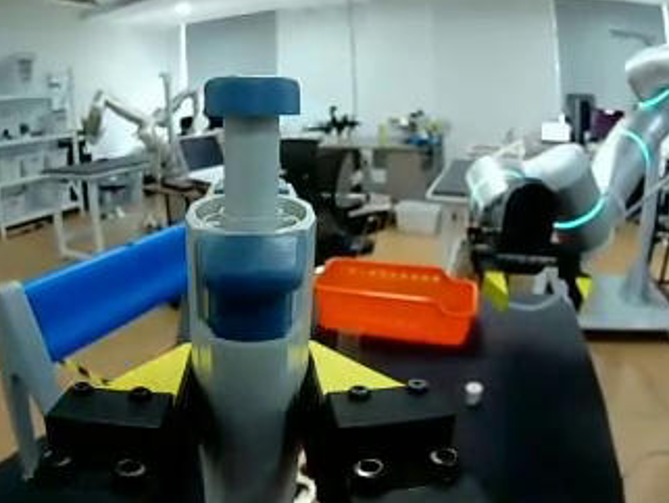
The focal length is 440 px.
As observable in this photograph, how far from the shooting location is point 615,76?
4.40 m

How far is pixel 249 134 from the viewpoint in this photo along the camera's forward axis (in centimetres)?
7.4

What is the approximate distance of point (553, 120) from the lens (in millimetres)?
4772

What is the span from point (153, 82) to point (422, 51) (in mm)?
3815

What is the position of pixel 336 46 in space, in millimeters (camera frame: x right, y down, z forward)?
(98, -2590, 5261)

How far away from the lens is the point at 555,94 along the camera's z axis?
15.326 feet

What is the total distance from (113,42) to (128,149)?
1514 mm

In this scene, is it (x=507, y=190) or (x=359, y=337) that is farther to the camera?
(x=359, y=337)

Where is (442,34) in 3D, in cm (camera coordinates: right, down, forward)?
(141.4, -253.1, 480.7)

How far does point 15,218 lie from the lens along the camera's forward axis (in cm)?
376.4

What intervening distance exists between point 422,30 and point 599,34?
234.1 cm

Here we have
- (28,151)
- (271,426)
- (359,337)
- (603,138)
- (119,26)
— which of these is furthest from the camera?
(119,26)

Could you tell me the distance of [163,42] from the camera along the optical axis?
5749 millimetres

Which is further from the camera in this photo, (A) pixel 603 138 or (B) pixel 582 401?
(A) pixel 603 138

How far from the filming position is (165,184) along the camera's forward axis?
2.24 meters

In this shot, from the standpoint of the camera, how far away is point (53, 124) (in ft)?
13.66

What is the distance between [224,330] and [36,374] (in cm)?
29.2

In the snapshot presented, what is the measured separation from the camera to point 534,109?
4.79 metres

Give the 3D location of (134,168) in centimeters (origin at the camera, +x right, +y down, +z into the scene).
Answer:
(-156.6, -63.7, 318.9)

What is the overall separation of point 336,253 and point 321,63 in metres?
3.96

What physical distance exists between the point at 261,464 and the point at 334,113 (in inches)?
202.77

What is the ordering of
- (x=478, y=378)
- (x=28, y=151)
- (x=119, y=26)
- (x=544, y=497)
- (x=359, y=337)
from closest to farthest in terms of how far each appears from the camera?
1. (x=544, y=497)
2. (x=478, y=378)
3. (x=359, y=337)
4. (x=28, y=151)
5. (x=119, y=26)

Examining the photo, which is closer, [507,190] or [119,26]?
[507,190]
